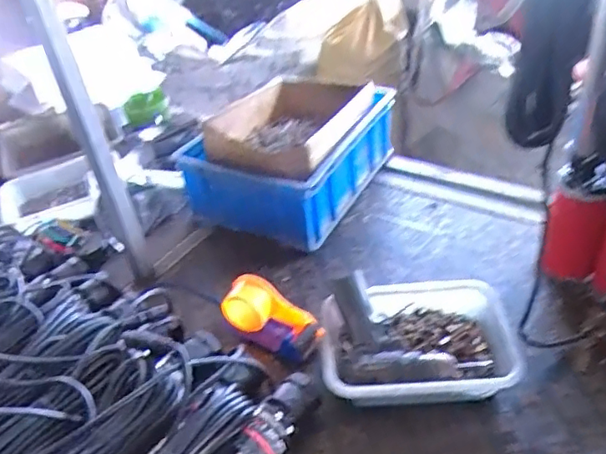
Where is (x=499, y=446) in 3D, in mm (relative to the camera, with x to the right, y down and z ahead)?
(245, 273, 692)

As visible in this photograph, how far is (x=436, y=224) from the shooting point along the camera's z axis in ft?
3.522

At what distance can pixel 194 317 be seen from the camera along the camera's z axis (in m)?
0.938

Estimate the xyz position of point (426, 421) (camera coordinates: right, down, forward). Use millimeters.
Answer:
(160, 252, 721)

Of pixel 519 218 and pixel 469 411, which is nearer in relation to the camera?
pixel 469 411

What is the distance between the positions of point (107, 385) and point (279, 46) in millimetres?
2129

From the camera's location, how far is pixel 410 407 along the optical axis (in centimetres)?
73.1

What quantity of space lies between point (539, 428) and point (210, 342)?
45.5 centimetres

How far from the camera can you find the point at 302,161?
100.9 cm

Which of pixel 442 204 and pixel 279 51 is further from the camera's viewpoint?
pixel 279 51

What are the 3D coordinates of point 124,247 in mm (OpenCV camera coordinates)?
(-358, 41, 1117)

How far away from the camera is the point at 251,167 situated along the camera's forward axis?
1026 millimetres

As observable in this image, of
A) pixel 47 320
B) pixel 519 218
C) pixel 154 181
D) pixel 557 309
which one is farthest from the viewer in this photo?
pixel 154 181

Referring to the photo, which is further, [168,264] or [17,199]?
[17,199]

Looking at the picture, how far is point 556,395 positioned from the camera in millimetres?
748

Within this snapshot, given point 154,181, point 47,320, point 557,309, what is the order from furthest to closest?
point 154,181, point 557,309, point 47,320

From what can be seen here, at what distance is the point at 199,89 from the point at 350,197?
1820 mm

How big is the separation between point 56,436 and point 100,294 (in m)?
0.315

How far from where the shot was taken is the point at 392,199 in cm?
116.1

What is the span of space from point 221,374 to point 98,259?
455 mm

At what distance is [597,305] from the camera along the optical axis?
848mm

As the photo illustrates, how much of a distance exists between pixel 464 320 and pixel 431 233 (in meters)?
0.274

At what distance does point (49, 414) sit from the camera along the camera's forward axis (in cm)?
66.2
